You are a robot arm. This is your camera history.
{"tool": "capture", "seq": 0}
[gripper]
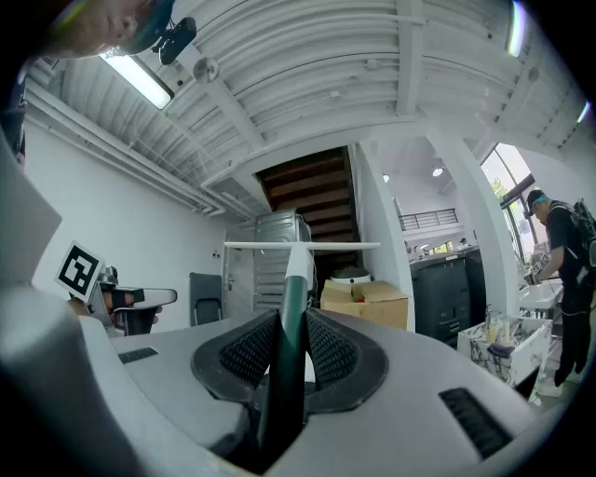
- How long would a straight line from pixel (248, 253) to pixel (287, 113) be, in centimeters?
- Roughly 288cm in a straight line.
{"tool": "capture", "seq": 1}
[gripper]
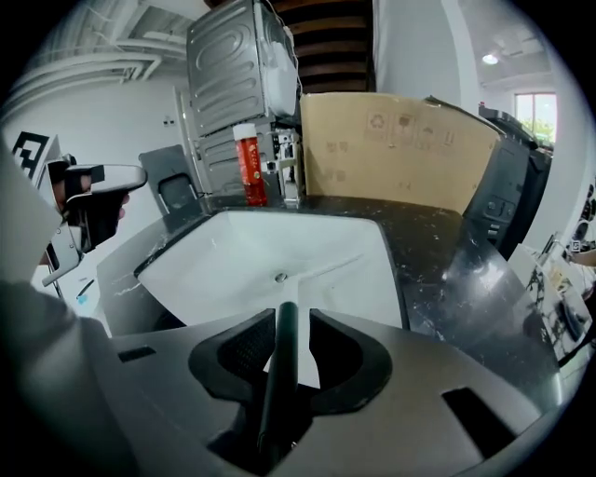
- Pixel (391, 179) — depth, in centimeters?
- The camera is 31cm from pixel (391, 179).
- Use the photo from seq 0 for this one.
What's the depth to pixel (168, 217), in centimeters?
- I'd say 169cm.
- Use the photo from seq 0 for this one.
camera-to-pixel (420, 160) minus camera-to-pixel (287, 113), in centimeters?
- The gap is 211cm.
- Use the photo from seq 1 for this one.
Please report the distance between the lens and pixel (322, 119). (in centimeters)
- About 27cm from the camera.
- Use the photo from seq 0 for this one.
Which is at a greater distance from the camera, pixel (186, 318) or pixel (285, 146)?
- Pixel (186, 318), I'd say.
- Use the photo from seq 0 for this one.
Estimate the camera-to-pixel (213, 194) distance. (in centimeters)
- Pixel (213, 194) sits about 186cm away.
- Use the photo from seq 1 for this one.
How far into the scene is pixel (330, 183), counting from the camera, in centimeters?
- Somewhere near 38cm.
